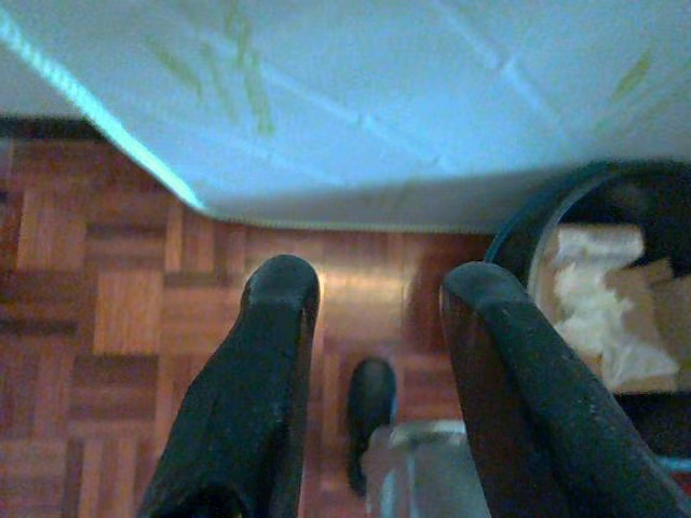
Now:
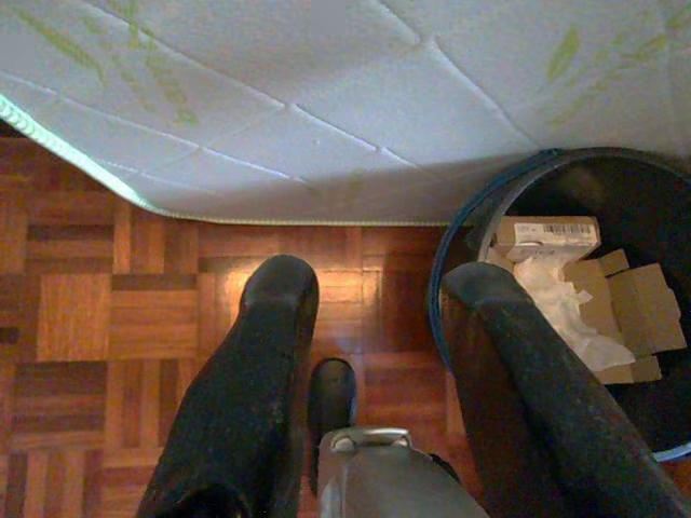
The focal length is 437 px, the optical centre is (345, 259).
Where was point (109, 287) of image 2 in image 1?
[161, 285]
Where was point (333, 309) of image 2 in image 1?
[374, 310]
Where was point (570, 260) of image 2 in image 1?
[613, 268]
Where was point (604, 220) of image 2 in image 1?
[649, 232]
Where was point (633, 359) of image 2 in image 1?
[676, 368]
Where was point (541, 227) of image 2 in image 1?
[585, 236]
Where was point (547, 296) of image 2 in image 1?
[590, 302]
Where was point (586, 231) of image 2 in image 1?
[629, 241]
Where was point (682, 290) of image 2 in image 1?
out of view
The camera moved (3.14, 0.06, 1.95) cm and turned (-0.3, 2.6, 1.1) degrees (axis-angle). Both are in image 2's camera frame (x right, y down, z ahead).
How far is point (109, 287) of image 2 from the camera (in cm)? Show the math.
Match in image 1: (161, 285)
Lens distortion: small
With the camera's turn undone = (161, 285) rotated by (0.3, -2.6, -1.1) degrees = (138, 287)
Disparity in x = 138 - 109 = 29 px
Pixels from centre = 138 - 345 = -207 px
Depth = (focal length * move right - pixels from centre * move ahead) / disparity = (437 * 3.14 - (-207) * 1.95) / 29 = (1372.18 - (-403.65)) / 29 = 1775.83 / 29 = 61.2 cm
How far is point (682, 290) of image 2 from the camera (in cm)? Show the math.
Match in image 1: out of view, so can't triangulate
Depth ≈ 44.4 cm
